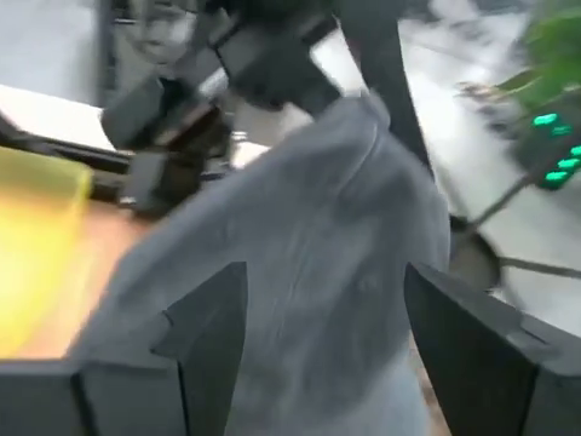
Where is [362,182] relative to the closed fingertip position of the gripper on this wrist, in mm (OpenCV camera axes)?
(19, -31, 39)

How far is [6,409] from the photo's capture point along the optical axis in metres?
0.035

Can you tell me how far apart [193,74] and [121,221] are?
29.8 centimetres

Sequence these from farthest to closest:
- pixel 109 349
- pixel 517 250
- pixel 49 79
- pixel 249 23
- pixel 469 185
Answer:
pixel 469 185
pixel 517 250
pixel 49 79
pixel 249 23
pixel 109 349

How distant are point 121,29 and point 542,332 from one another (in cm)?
201.5

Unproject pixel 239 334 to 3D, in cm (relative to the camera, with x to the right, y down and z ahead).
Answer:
(-1.3, 2.9, 9.9)

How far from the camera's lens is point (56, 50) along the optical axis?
2033mm

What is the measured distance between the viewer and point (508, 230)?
7.802 feet

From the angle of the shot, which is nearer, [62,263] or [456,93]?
[62,263]

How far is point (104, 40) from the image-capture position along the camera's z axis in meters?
1.543

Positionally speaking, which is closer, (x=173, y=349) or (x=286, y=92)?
(x=173, y=349)

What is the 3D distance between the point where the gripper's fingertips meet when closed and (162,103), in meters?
0.138

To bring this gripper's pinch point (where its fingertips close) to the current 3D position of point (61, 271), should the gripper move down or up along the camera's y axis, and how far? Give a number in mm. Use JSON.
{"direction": "down", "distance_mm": 34}

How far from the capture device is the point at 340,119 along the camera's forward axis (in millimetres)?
147

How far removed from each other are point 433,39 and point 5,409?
459.5 cm

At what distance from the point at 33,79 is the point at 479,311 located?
7.327ft

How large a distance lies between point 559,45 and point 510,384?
0.271 m

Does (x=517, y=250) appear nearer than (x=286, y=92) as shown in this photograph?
No

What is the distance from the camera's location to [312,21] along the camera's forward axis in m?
0.158

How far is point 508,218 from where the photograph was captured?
2.475 metres

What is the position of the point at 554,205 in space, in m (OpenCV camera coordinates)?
(1.889, -0.091, 2.830)

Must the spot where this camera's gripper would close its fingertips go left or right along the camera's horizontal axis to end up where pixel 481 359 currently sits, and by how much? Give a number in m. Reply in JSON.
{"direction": "right", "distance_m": 0.026}

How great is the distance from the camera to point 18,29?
6.765 ft

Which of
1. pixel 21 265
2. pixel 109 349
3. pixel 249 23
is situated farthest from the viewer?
pixel 21 265

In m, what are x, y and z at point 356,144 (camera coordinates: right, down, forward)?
(0.024, -0.027, 0.145)

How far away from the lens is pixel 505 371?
0.214 feet

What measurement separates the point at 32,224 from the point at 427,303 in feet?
1.395
